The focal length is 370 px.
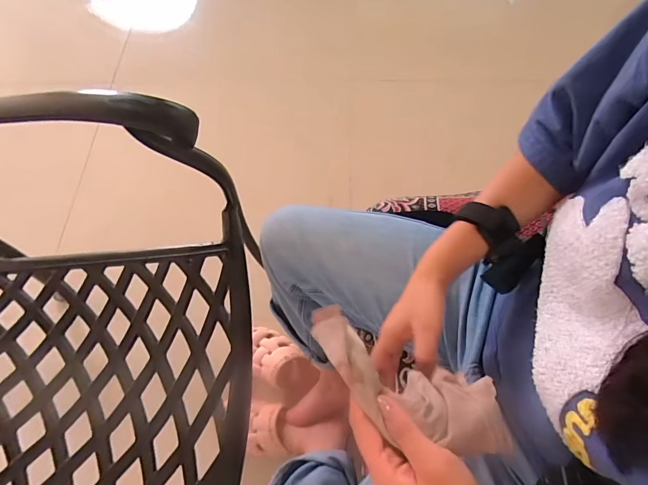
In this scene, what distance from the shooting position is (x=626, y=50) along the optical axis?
0.279m

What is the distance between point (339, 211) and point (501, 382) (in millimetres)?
311

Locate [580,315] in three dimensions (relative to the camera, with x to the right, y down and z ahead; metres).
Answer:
(0.204, 0.058, 0.298)

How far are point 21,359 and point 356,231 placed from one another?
523 millimetres

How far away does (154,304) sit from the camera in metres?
0.560

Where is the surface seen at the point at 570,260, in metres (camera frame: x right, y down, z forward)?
(0.195, 0.014, 0.296)

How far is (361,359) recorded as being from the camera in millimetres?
285

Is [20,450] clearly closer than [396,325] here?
No

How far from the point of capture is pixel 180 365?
52.0 cm

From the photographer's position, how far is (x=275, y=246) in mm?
569

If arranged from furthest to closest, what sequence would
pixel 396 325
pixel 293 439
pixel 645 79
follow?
pixel 293 439
pixel 396 325
pixel 645 79

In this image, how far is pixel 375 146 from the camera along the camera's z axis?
1.084 metres

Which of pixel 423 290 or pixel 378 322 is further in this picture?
pixel 378 322

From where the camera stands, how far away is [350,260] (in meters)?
0.516

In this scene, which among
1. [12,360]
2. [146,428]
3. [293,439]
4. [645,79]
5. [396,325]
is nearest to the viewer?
[645,79]

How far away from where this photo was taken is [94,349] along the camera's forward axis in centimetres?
54.8

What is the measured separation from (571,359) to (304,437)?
0.588 metres

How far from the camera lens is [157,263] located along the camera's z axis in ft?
1.883

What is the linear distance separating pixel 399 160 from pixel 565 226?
0.836 meters

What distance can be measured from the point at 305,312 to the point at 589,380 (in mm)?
426

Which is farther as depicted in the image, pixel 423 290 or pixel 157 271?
pixel 157 271

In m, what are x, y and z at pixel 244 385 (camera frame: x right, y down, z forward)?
(-0.107, 0.193, 0.504)

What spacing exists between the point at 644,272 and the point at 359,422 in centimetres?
20.2
